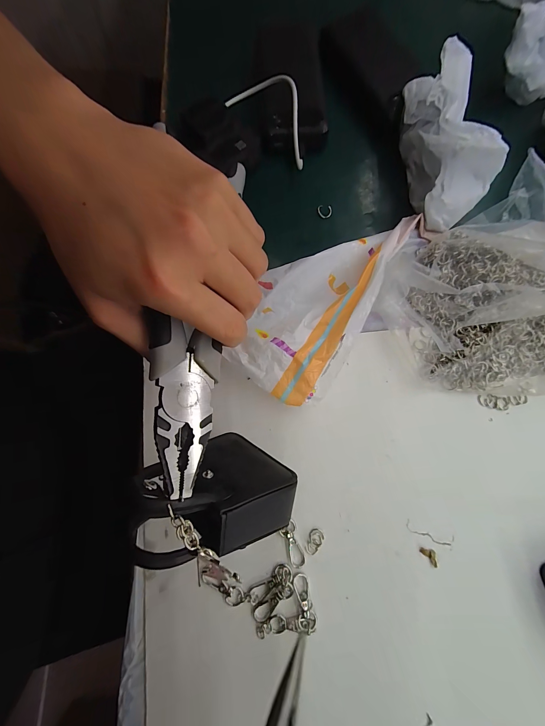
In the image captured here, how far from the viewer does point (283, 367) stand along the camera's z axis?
241mm

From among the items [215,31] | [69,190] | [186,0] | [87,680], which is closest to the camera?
[69,190]

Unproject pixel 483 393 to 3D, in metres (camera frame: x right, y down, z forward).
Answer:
(0.200, 0.029, 0.262)

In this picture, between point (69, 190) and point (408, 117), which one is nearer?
point (69, 190)

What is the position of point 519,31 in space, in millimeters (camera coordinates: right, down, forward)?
(247, -332, 275)

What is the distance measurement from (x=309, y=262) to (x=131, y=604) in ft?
1.086

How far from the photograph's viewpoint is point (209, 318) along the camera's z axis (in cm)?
13.0

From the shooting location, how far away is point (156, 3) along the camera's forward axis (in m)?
0.636

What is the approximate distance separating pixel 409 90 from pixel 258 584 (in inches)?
19.34

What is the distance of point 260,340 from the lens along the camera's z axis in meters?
0.242

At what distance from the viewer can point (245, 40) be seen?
0.648m

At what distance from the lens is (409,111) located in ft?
0.901

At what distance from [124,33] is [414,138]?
942 mm

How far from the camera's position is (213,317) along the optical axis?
133mm

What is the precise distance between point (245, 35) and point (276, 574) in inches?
39.91

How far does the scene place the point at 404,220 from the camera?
27.0 centimetres

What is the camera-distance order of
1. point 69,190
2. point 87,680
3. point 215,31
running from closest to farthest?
point 69,190 → point 215,31 → point 87,680

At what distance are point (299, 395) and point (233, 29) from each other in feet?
2.890

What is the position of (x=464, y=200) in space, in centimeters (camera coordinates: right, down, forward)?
(18.5, -15.6, 26.6)

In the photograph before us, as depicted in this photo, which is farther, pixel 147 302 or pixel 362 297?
pixel 362 297

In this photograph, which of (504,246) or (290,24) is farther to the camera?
(290,24)

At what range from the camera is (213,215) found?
0.399ft

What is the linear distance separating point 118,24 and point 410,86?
2.965 ft
